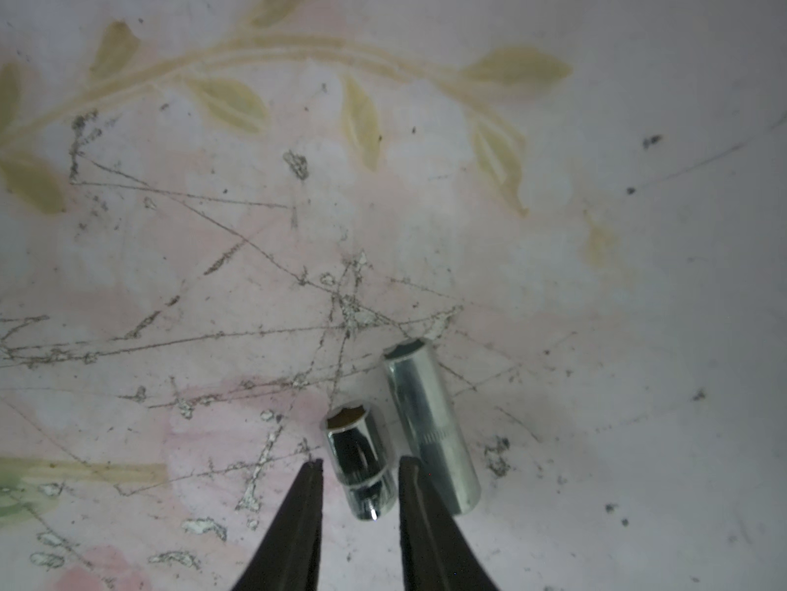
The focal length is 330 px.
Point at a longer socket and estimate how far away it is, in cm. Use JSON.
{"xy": [431, 430], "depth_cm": 9.7}
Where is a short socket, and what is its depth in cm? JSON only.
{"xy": [357, 461], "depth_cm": 10.0}
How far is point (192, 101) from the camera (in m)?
0.109
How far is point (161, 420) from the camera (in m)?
0.123
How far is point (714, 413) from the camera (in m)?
0.101
